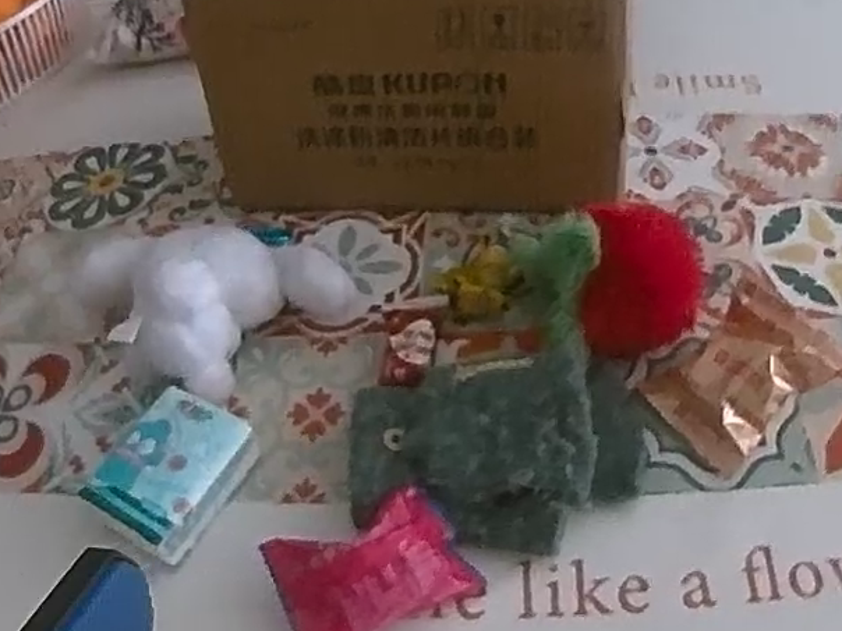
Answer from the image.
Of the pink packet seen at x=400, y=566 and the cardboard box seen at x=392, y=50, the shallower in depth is the pink packet.
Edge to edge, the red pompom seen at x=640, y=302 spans 2 inches.
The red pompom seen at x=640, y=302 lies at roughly 15 inches from the camera.
